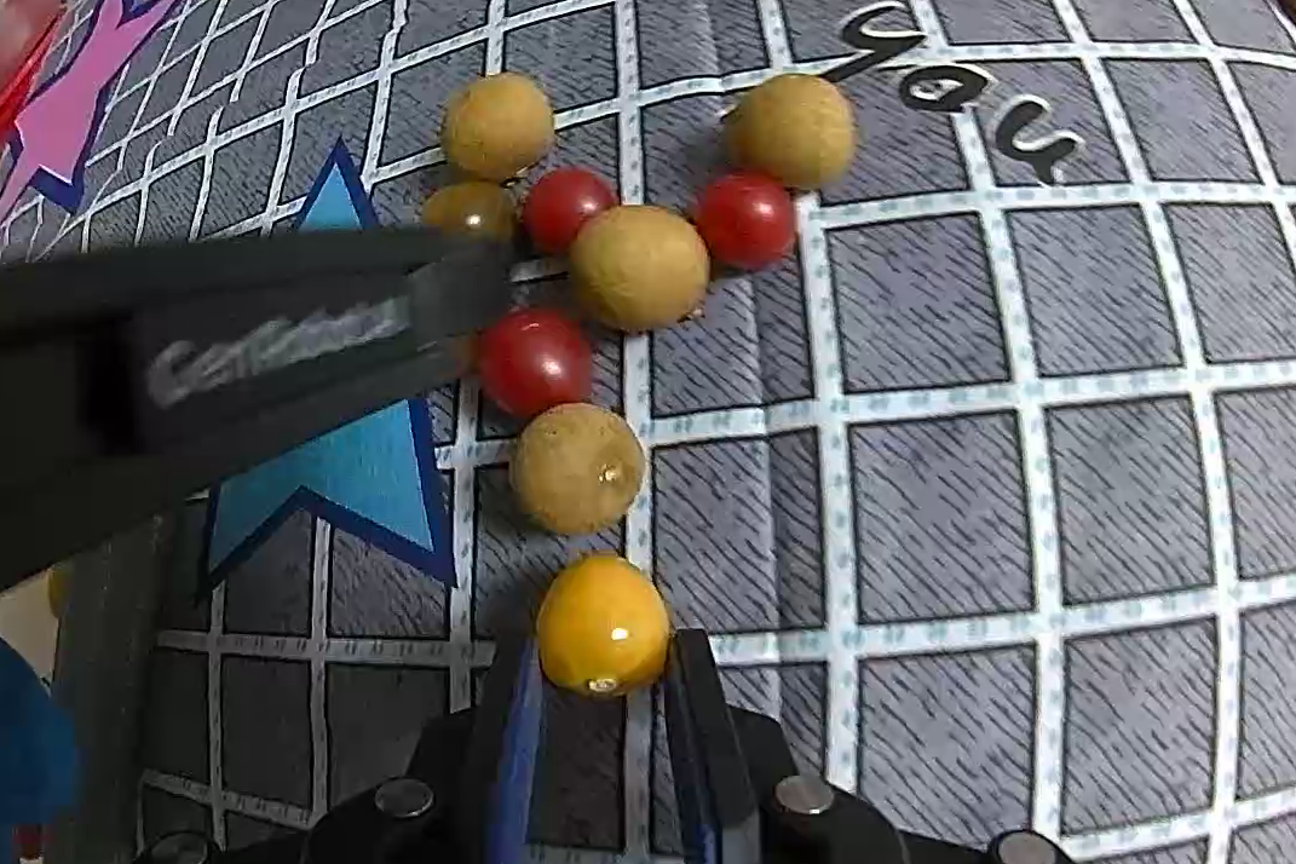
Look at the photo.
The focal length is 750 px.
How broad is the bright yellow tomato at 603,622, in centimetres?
2.2 centimetres
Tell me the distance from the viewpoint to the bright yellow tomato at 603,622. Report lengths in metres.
Somewhere near 0.113 metres.
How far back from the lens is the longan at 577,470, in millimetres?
It's about 124 millimetres away.
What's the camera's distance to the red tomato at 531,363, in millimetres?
It's roughly 132 millimetres from the lens.
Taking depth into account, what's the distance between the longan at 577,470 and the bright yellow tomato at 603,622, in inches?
The distance is about 1.0 inches.
